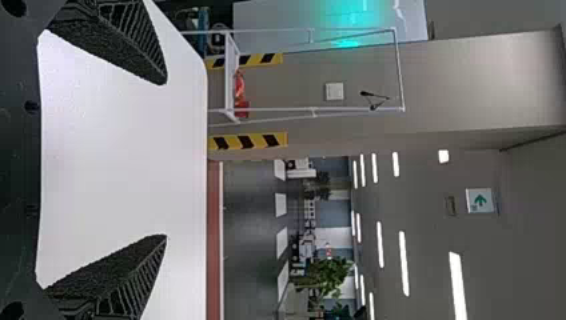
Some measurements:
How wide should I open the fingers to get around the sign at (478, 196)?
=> 230 mm
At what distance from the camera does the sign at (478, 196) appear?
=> 2725 mm
